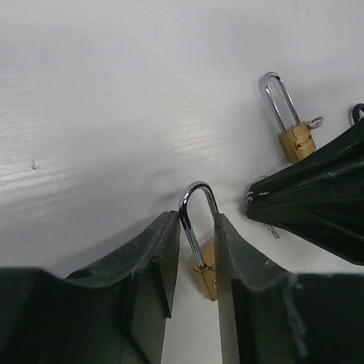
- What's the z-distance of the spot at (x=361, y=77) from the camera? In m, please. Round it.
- The depth of the spot at (x=361, y=77) is 0.32 meters.
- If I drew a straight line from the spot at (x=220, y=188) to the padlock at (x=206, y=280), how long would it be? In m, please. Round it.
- As the crow flies, the spot at (x=220, y=188) to the padlock at (x=206, y=280) is 0.06 meters.
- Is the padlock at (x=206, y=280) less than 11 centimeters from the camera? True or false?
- False
